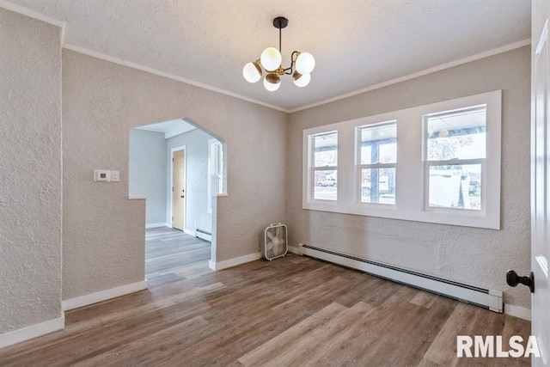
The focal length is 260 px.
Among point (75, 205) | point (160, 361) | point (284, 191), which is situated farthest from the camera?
point (284, 191)

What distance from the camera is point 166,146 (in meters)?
7.25

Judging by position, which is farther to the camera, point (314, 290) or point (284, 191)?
point (284, 191)

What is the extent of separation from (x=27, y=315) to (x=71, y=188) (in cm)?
111

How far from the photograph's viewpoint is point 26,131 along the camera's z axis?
2053mm

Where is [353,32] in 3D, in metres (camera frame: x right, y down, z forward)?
(0.69, -1.33, 2.26)

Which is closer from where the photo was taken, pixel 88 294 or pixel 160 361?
pixel 160 361

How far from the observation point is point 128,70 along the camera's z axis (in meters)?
2.86

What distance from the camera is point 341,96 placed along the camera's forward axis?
3844mm

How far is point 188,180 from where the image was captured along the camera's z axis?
20.9 feet

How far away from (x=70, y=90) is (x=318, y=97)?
10.0 ft

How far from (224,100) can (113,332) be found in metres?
3.01

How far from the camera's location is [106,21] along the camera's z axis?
215 cm

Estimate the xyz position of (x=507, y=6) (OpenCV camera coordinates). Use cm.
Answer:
(174, -133, 192)

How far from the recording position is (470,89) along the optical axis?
2711 mm

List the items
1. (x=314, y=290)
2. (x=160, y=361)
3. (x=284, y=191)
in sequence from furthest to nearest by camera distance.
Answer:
(x=284, y=191) → (x=314, y=290) → (x=160, y=361)

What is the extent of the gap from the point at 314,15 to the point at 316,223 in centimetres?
298

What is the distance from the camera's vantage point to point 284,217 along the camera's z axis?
4.65 metres

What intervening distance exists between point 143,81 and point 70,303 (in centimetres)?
246

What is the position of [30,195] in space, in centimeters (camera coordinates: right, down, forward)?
(-199, 10, 208)

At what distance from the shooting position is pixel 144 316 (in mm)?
2400

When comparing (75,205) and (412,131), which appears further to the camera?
(412,131)

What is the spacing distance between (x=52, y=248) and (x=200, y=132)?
410cm
